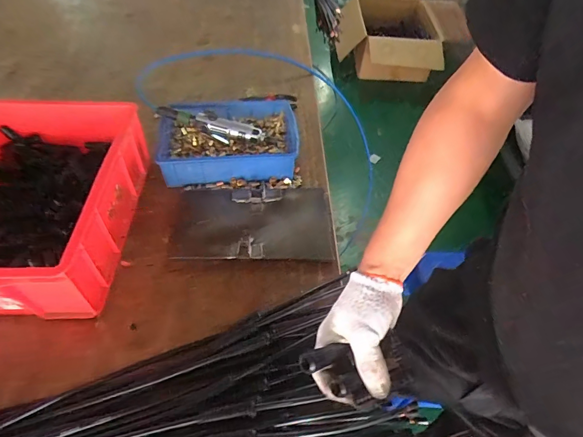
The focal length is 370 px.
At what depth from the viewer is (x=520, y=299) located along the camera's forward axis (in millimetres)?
339

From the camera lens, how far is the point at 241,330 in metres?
0.56

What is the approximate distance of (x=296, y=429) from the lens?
0.47 metres

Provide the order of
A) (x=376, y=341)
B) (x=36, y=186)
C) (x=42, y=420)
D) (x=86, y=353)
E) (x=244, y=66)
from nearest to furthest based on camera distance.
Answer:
(x=376, y=341), (x=42, y=420), (x=86, y=353), (x=36, y=186), (x=244, y=66)

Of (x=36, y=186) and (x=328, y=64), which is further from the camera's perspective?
(x=328, y=64)

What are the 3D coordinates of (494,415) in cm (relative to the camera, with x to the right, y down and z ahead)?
(25.5, 24.8, 46.7)

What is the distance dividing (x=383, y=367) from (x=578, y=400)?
16.4 centimetres

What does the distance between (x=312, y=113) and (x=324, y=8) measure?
3.835ft

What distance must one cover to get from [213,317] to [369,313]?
0.33 meters

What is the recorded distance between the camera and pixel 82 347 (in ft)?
1.92

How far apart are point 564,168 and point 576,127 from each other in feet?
0.10

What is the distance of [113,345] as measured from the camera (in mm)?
585

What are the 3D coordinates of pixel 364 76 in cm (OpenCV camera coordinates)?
(47.5, -93.1, 242.6)

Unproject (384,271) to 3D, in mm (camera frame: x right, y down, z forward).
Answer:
(107, 61, 427)

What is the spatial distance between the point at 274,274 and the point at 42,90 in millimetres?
984

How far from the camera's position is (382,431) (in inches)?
19.99

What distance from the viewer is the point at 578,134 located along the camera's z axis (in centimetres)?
24.7

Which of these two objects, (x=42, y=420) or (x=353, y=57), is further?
(x=353, y=57)

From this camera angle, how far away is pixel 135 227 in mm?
722

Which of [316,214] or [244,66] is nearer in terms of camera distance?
[316,214]

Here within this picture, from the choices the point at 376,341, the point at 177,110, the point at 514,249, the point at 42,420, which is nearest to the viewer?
the point at 514,249

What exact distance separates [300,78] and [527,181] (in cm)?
94.2

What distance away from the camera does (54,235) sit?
2.135 ft
